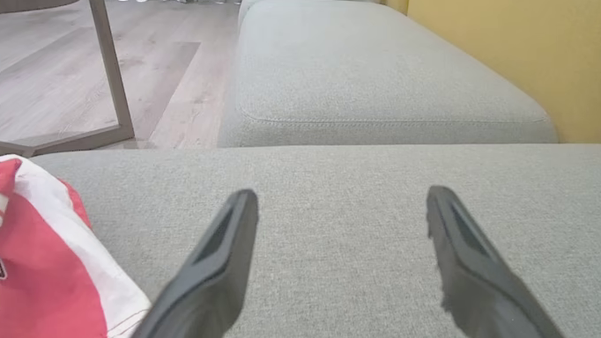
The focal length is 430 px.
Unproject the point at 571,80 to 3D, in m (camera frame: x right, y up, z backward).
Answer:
(0.475, 0.156, -0.709)

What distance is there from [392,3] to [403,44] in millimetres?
895

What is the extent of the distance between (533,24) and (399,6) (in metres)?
0.95

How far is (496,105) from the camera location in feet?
2.27

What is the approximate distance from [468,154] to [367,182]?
148 millimetres

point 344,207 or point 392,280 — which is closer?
point 392,280

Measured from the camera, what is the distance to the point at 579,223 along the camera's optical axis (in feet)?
1.10

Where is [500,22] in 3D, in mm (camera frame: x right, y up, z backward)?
(455, 336, -937)

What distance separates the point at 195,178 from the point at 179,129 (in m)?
1.03

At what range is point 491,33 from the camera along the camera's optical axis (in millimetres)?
975

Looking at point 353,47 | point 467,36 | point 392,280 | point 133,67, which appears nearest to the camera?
point 392,280

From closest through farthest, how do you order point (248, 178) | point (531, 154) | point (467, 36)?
point (248, 178) → point (531, 154) → point (467, 36)

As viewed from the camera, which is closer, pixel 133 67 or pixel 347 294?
pixel 347 294

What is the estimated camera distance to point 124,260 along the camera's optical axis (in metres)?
0.30

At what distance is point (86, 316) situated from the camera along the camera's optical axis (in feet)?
0.81

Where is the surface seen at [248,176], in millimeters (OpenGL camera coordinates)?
(-49, -7, -415)

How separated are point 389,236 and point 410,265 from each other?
3.4 centimetres

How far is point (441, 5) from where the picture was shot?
4.162ft

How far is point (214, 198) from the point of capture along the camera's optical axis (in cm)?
37.7

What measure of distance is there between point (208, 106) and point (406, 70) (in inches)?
38.53

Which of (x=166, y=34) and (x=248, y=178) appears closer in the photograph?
(x=248, y=178)

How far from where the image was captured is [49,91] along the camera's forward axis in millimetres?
1651

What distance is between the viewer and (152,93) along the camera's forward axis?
5.494 ft
